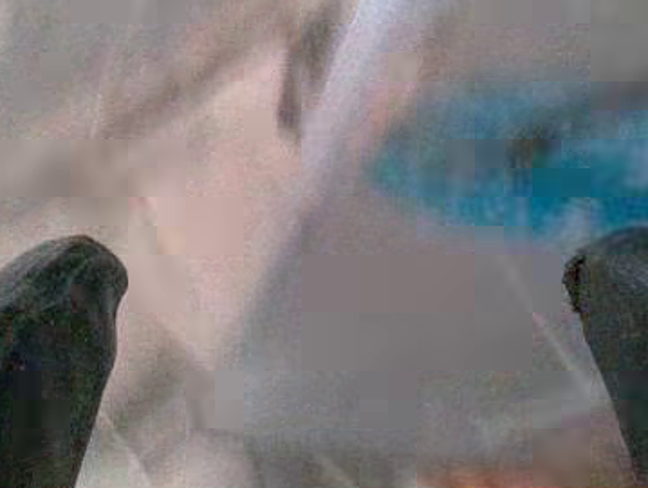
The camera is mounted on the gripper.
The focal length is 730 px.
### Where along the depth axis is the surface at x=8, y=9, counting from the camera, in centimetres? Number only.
99.7

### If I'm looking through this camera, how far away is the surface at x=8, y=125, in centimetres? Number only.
93.1

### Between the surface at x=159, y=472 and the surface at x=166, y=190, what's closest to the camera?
surface at x=159, y=472

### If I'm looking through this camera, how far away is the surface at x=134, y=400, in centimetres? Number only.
82.9

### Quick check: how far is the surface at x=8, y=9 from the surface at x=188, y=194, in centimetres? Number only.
38.0

